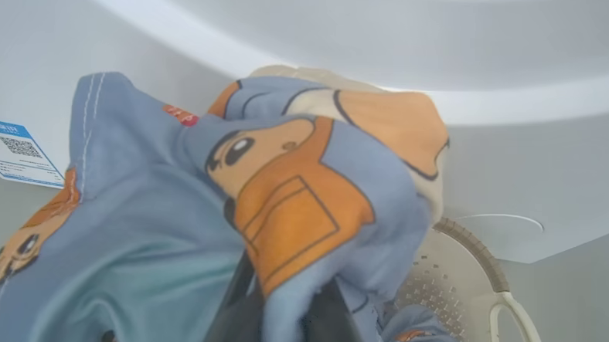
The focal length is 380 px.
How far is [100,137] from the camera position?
0.131m

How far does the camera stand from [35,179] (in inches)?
13.25

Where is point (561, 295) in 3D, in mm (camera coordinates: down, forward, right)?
(152, 463, 312)

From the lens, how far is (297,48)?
0.210 m

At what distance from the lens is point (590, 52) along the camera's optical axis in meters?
0.199

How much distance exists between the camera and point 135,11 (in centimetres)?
18.2

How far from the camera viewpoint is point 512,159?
26.4 centimetres

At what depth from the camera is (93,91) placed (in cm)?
13.6

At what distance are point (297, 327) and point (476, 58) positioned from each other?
0.188 m

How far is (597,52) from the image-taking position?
0.199 m

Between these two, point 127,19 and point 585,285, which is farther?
point 585,285

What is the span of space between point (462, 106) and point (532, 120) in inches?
1.62

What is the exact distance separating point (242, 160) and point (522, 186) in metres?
0.270

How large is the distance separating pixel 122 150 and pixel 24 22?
0.392ft

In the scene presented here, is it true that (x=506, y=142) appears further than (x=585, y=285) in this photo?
No

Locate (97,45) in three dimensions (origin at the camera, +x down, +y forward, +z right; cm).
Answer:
(-6.6, 19.5, -10.8)

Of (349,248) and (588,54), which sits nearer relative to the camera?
(349,248)

